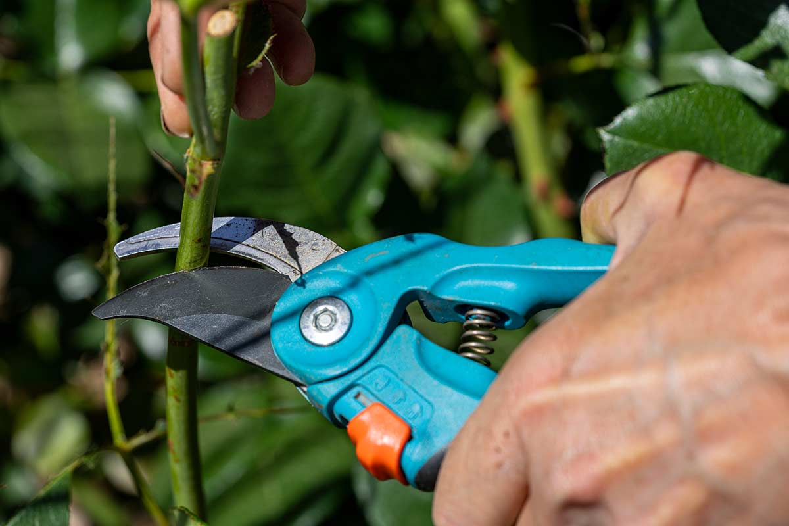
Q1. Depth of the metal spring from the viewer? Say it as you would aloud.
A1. thirty-six centimetres

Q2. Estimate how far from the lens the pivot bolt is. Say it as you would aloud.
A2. thirty-six centimetres

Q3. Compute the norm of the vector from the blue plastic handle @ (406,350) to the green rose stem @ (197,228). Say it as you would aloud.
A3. seven centimetres

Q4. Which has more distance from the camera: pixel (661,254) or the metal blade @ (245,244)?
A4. the metal blade @ (245,244)

